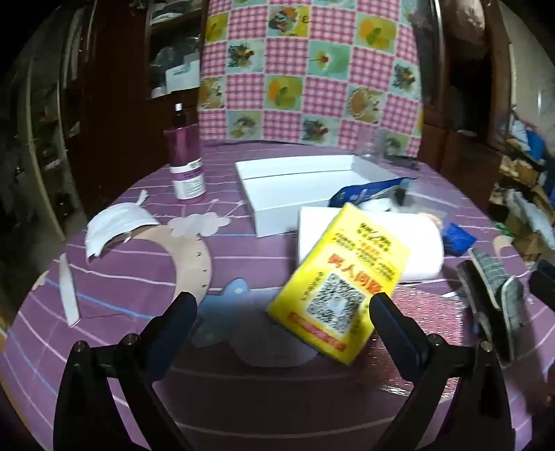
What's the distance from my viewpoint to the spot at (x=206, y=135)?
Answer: Looks like 66.1 centimetres.
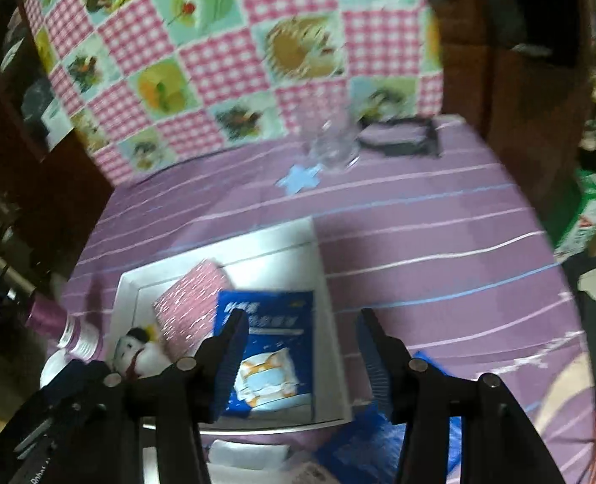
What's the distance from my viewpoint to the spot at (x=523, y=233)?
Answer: Looks like 21.7 centimetres.
